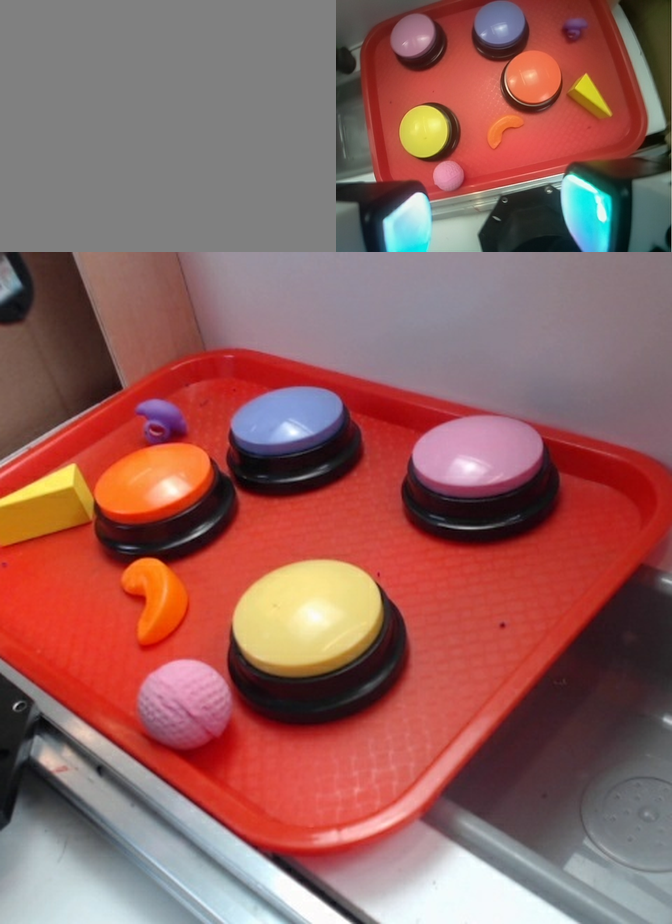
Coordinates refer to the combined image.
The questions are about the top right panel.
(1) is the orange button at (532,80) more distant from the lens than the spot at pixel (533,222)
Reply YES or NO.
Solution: YES
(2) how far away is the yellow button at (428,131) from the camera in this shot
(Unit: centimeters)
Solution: 22.6 cm from the camera.
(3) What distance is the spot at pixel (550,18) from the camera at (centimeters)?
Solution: Its depth is about 26.6 cm.
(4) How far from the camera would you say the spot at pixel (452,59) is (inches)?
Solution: Looks like 10.6 in.
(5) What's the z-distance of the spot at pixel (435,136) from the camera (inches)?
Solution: About 8.9 in from the camera.
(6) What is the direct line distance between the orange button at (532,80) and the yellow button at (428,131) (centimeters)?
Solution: About 15.3 cm apart.
